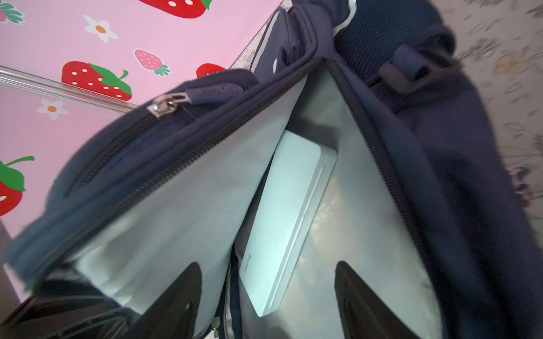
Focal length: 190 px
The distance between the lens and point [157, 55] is 52.5 centimetres.
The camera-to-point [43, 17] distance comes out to 41.6 centimetres.
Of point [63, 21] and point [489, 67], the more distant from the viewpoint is point [63, 21].
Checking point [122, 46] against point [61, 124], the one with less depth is point [122, 46].
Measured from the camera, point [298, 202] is 16.5 centimetres away.
